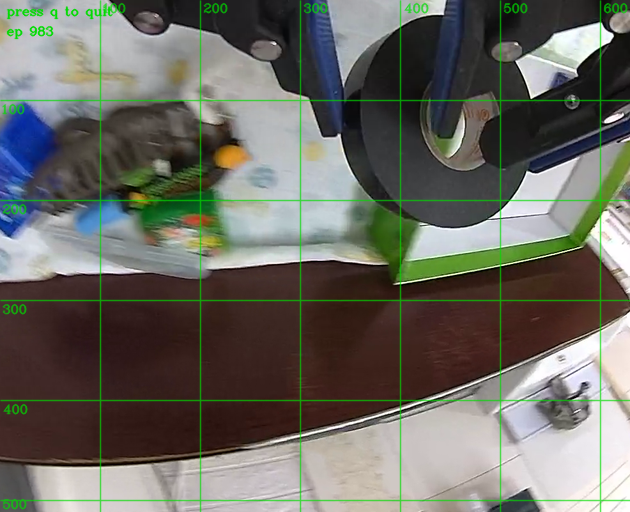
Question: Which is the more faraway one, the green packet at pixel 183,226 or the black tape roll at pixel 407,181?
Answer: green packet

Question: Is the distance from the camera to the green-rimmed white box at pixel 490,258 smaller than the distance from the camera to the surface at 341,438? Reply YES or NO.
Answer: YES

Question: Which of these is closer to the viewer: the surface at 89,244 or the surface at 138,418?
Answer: surface at 138,418

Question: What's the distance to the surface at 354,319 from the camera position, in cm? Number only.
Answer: 28.7

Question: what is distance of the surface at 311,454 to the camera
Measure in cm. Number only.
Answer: 68.9

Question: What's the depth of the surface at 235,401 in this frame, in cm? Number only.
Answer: 22.6

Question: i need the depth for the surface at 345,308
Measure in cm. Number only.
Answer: 29.4

